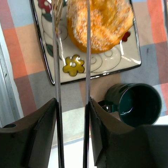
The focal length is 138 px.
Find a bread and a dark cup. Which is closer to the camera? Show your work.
Bread: at (103, 21), depth ~ 24.3 cm
Dark cup: at (138, 103), depth ~ 31.5 cm
Compare the depths: 24.3 < 31.5
Answer: bread
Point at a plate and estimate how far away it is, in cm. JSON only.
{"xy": [82, 73], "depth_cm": 30.3}
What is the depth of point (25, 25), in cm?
28.9
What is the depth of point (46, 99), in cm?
30.6
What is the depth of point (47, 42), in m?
0.29
